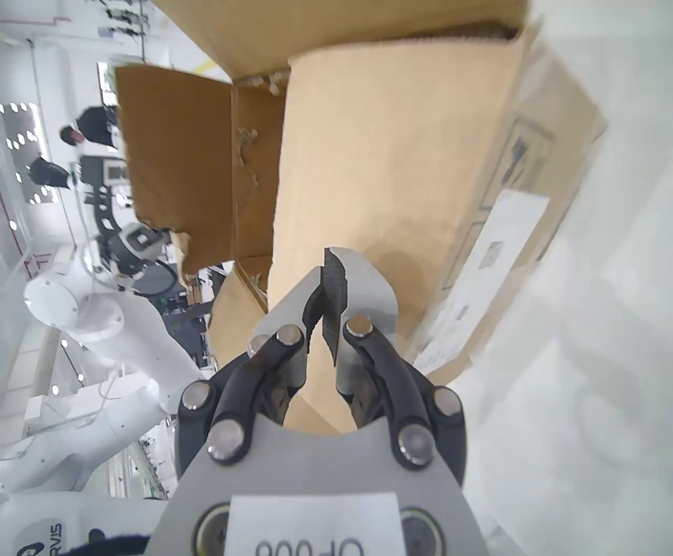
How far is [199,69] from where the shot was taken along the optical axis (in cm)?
300.8

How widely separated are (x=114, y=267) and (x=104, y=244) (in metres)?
0.035

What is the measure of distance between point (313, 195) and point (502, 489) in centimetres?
35.6

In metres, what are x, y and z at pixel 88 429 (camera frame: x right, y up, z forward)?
(-0.472, -0.320, 0.456)

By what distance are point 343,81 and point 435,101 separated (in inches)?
2.21

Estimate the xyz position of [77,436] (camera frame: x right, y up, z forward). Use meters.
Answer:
(-0.481, -0.325, 0.439)

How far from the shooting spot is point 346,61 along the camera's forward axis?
0.129m

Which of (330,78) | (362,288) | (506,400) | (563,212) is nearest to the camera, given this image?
(362,288)

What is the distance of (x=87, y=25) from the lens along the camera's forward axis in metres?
4.112

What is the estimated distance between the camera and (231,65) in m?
0.229

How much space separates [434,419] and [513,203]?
0.359ft

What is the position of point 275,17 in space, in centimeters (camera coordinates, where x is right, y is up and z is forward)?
(-2.9, 13.9, 13.3)

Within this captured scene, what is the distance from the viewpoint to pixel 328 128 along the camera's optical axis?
146 millimetres

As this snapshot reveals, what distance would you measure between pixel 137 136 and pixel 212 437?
1.047ft

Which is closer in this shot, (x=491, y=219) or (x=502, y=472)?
(x=491, y=219)

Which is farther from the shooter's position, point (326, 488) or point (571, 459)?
point (571, 459)

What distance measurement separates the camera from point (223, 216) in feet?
1.130

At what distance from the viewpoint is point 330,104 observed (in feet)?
0.465

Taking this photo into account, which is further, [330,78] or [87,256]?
[87,256]

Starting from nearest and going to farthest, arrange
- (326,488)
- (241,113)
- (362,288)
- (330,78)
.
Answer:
(326,488)
(362,288)
(330,78)
(241,113)

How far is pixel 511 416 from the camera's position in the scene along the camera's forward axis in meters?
0.233

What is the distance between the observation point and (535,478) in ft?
0.713

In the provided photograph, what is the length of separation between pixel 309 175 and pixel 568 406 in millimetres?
276
